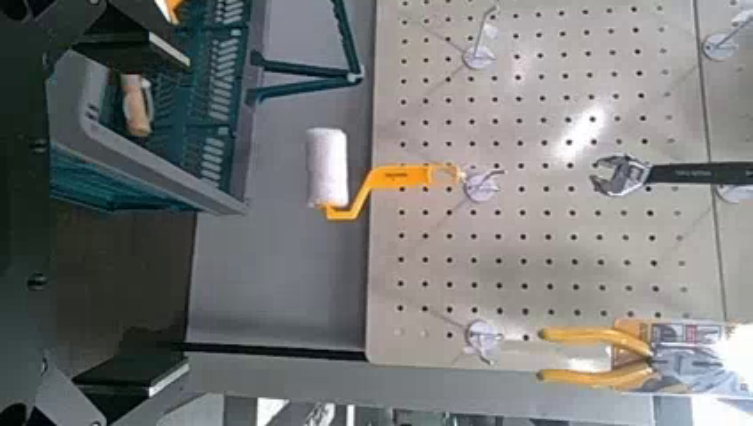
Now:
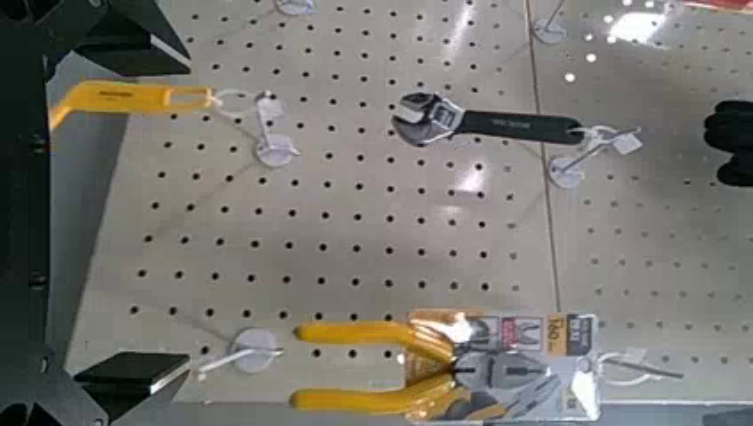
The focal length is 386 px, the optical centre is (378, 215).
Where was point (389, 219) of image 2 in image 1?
[573, 237]
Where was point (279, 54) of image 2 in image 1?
[472, 105]
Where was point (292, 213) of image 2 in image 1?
[498, 237]
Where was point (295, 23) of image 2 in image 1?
[481, 76]
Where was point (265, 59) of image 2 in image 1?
[462, 111]
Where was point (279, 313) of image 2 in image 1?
[497, 309]
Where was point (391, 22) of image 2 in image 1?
[562, 63]
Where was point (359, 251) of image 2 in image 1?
[551, 263]
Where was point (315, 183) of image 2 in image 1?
[512, 212]
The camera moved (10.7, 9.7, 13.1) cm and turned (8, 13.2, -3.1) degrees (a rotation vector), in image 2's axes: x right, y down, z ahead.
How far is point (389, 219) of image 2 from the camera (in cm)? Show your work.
In image 1: (573, 237)
Lens distortion: small
Without the rotation = (573, 237) rotated by (-8, -13.2, 3.1) degrees = (471, 296)
Shift in x = 471 − 389 = 82 px
Pixels from centre = 471 − 378 = 93 px
Depth = (focal length × move right − pixels from centre × move ahead) ÷ shift = (386 × 10.7 − 93 × 13.1) ÷ 82 = (4130.2 − 1218.3) ÷ 82 = 2911.9 ÷ 82 = 35.5 cm
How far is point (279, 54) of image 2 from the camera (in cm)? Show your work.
In image 1: (472, 105)
Lens distortion: small
Without the rotation = (472, 105) rotated by (-8, -13.2, 3.1) degrees = (384, 166)
Shift in y = 166 − 54 = 112 px
Pixels from centre = 166 − 215 = -49 px
Depth = (focal length × move down − pixels from centre × move ahead) ÷ shift = (386 × 9.7 − (-49) × 13.1) ÷ 112 = (3744.2 − (-641.9)) ÷ 112 = 4386.1 ÷ 112 = 39.2 cm
